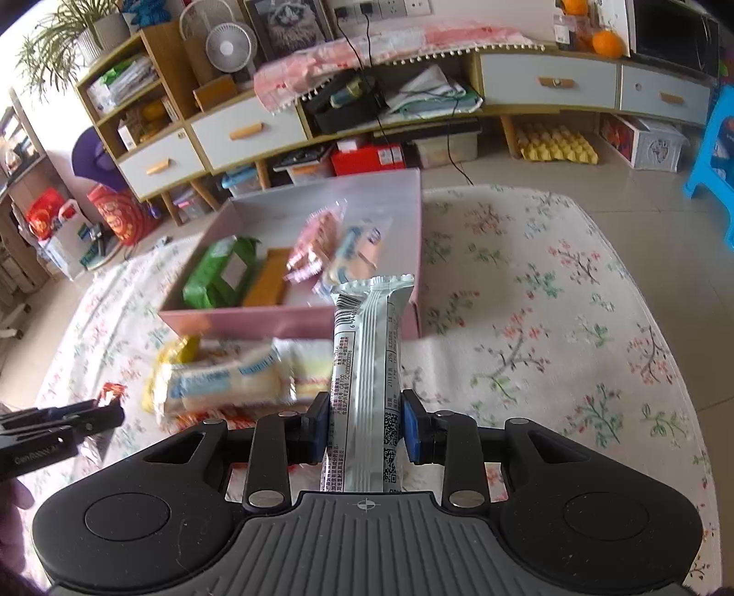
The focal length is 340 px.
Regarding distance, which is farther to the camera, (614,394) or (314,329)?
(314,329)

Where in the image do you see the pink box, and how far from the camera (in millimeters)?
(294,323), 275 millimeters

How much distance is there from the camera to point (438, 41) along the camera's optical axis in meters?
0.713

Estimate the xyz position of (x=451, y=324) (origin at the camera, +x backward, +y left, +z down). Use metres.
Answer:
(-0.271, -0.067, 0.006)

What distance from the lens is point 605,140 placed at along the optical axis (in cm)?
98.3

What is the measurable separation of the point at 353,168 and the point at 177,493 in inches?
43.73

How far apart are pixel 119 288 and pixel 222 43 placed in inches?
35.48

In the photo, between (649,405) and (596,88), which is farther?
(596,88)

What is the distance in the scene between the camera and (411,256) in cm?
32.7

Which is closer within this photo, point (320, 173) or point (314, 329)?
point (314, 329)

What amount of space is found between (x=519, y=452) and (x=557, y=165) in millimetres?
1166

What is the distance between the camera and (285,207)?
16.27 inches

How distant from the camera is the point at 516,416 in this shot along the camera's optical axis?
210mm

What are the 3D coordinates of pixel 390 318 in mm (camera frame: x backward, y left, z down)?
(-145, -9, 1)

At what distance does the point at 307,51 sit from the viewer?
81.6 cm

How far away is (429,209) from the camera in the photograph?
14.70 inches

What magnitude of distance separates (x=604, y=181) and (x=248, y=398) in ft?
3.766

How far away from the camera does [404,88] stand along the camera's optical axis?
855 mm

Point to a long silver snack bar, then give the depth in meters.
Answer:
(367,367), 0.131 meters
